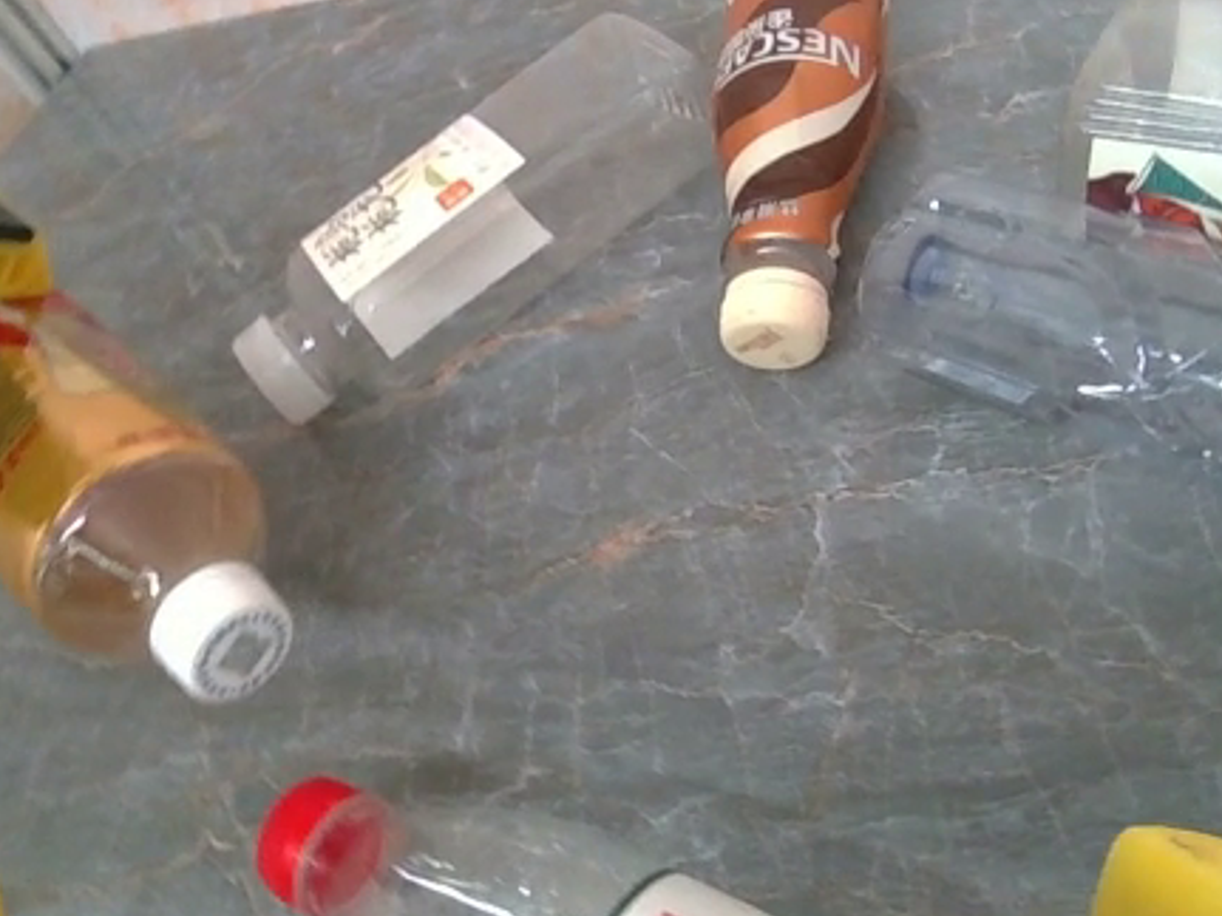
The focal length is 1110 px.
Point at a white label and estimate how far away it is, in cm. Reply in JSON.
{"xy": [395, 216], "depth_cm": 39.5}
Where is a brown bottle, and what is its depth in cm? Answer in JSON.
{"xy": [798, 86], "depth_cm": 34.5}
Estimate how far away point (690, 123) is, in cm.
40.9
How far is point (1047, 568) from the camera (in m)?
0.277
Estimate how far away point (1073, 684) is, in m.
0.258
